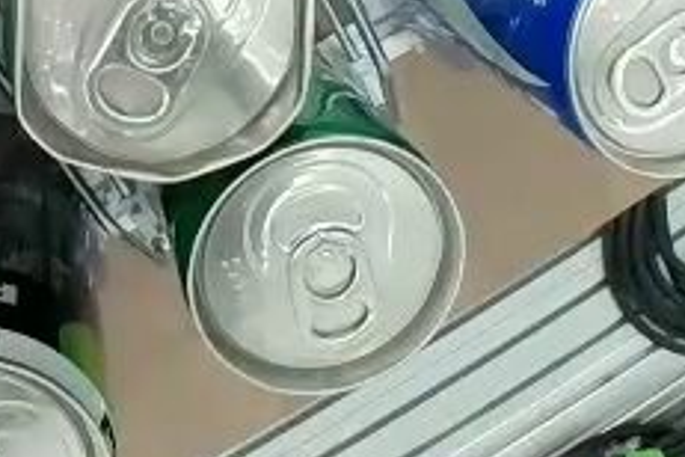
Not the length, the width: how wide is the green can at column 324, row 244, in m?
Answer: About 0.049 m across.
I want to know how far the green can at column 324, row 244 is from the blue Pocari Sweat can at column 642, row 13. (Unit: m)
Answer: Roughly 0.071 m.
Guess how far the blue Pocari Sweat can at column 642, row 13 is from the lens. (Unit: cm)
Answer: Around 18.9 cm.
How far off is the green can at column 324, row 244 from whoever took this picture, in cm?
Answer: Maybe 18.8 cm.
